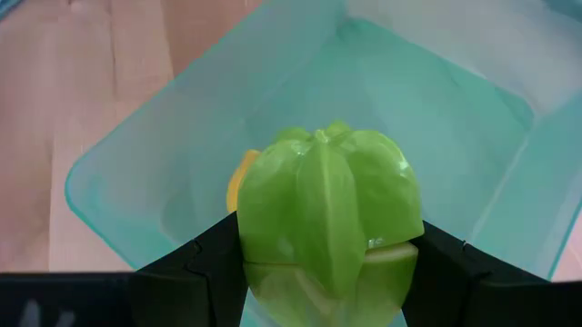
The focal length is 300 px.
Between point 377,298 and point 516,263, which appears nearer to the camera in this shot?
point 377,298

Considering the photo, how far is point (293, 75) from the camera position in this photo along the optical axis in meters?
0.232

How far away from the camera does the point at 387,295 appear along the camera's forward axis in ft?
0.258

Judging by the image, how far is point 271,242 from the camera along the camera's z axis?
75 millimetres

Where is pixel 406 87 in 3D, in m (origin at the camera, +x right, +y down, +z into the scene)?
(0.087, -0.061, 0.227)

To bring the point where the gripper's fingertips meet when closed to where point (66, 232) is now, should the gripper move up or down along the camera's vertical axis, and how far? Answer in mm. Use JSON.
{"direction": "down", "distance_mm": 23}

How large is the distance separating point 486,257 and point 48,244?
0.233m

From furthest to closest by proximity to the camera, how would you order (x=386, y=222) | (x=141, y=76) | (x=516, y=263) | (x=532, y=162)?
1. (x=141, y=76)
2. (x=532, y=162)
3. (x=516, y=263)
4. (x=386, y=222)

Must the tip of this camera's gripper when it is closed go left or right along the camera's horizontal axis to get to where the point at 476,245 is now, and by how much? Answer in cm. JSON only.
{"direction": "right", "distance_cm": 10.1}

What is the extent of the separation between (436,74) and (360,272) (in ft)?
0.686

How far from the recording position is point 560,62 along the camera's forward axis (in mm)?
232

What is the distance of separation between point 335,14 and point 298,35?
0.126 feet

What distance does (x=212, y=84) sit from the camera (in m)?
0.233

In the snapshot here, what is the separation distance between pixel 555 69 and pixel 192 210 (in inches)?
11.53

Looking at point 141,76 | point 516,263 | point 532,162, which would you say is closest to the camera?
point 516,263

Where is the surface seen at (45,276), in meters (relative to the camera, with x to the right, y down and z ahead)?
(-0.030, 0.013, 0.035)

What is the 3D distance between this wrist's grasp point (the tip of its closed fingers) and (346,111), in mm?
129

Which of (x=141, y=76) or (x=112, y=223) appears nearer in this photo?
(x=112, y=223)

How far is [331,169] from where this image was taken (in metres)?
0.068

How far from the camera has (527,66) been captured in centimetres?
22.9

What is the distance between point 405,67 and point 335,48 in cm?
5.8

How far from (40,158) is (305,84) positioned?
0.200m

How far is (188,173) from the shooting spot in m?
0.202

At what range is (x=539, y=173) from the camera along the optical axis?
0.196 metres

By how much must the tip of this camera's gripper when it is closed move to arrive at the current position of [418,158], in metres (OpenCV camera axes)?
(0.076, -0.025, 0.093)

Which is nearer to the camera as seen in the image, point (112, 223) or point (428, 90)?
point (112, 223)

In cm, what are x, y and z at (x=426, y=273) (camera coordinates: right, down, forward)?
(3.5, 2.8, 7.7)
